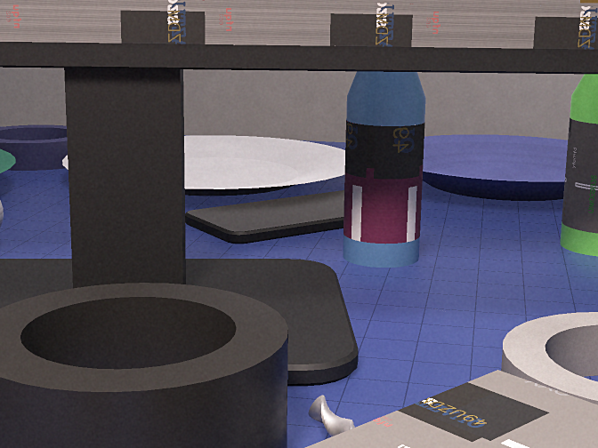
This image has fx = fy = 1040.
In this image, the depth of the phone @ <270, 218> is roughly 71.1 centimeters.
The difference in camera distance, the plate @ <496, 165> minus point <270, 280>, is 37.3 centimeters.
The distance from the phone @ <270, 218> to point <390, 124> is 13.9 centimeters.
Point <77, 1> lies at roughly 48.0 centimeters from the camera.
